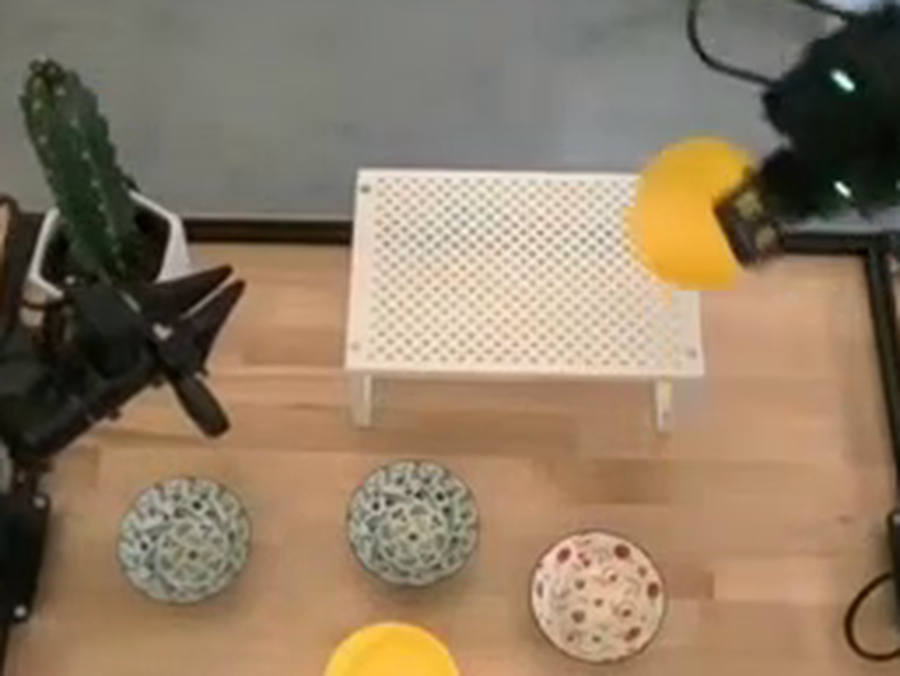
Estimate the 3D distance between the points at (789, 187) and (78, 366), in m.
0.540
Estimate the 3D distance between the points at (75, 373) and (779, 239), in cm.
52.4
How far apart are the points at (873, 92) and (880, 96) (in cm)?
0.5
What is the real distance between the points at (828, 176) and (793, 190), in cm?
3.1
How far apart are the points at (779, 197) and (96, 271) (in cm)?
51.3
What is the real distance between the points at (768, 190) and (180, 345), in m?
0.446
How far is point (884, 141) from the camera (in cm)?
72.7
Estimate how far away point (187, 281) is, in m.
0.876
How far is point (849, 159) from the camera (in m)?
0.753
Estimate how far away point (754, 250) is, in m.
0.791
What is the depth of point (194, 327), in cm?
85.6
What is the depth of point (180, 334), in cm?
84.1
